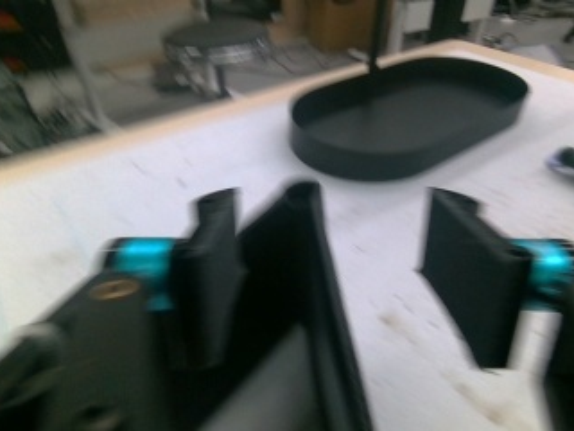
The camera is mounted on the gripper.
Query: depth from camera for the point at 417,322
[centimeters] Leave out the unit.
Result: 22.5
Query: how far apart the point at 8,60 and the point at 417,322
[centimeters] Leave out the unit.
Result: 275.3
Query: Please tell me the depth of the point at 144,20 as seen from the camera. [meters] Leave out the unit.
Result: 1.642
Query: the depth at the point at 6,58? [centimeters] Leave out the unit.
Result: 221.6
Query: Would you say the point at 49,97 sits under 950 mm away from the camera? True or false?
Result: false
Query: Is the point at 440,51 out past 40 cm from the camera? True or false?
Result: true
